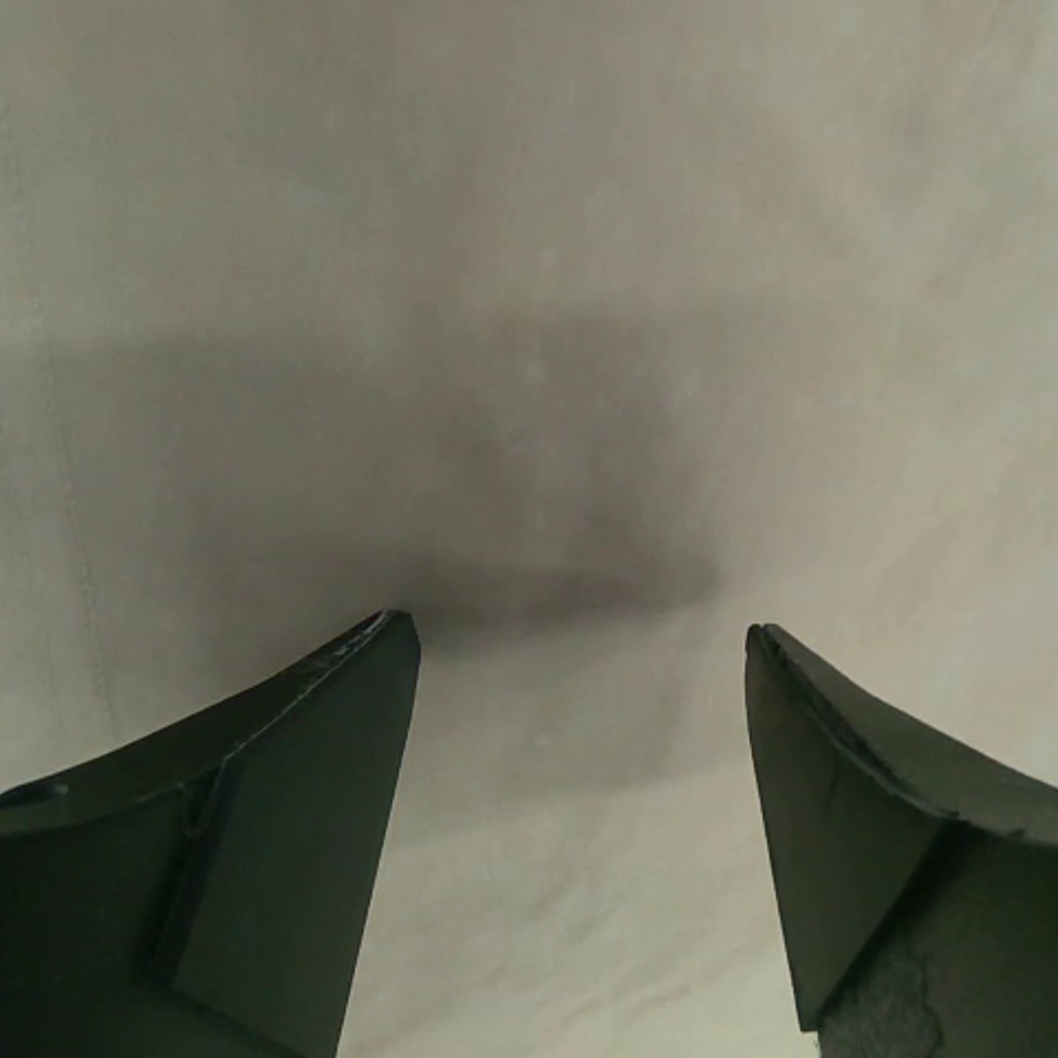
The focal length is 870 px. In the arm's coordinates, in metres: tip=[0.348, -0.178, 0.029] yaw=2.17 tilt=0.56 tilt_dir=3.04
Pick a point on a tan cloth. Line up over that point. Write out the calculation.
Tan cloth: pixel (613, 331)
Going straight down, the gripper lands at: (551, 598)
Gap right in the image ≈ 0.011 m
Gap up in the image ≈ 0.050 m
Image right, in the arm's axes = (cos(yaw), sin(yaw)) = (cos(2.17), sin(2.17)) = (-0.564, 0.826)
Image up, in the arm's axes = (-sin(yaw), cos(yaw)) = (-0.826, -0.564)
Move = gap right × image right + gap up × image up = 0.011 × (-0.564, 0.826) + 0.050 × (-0.826, -0.564) = (-0.048, -0.019) m
New position = tip + move = (0.348, -0.178) + (-0.048, -0.019) = (0.300, -0.197) m
Length of the move = √((-0.048)² + (-0.019)²) = 0.052 m
Lined up before moving (within 0.02 m)? 0.052 ≥ 0.02, so no
